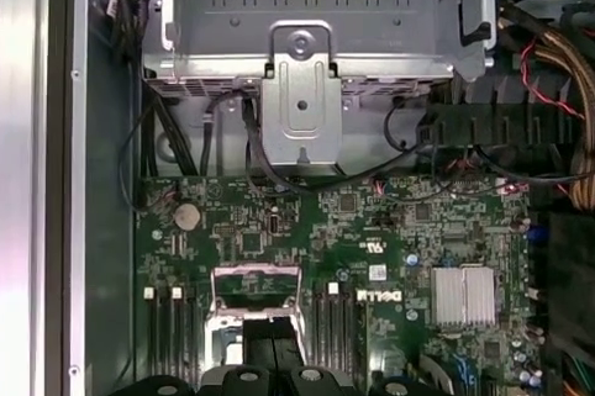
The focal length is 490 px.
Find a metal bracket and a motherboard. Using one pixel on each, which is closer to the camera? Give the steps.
Metal bracket: pixel (300, 90), depth ≈ 29.9 cm
Motherboard: pixel (396, 276), depth ≈ 37.4 cm
Compare the depths: 29.9 < 37.4
Closer to the camera: metal bracket
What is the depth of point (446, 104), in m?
0.305
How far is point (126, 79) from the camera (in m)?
0.357
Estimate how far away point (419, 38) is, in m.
0.301
